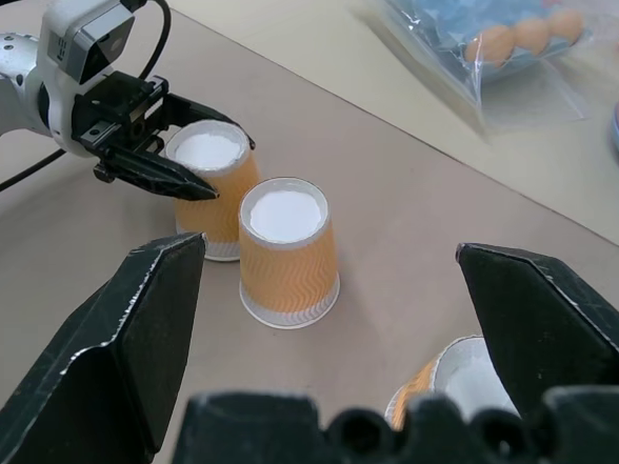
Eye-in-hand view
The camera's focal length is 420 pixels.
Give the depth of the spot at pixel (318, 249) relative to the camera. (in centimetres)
~24.7 cm
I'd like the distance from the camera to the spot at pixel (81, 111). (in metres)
~0.271 m
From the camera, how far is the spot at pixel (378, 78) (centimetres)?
~49.4 cm
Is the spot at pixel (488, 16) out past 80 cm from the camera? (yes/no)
no
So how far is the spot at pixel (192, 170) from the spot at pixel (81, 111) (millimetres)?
~87 mm
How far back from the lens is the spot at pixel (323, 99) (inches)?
~18.3 in
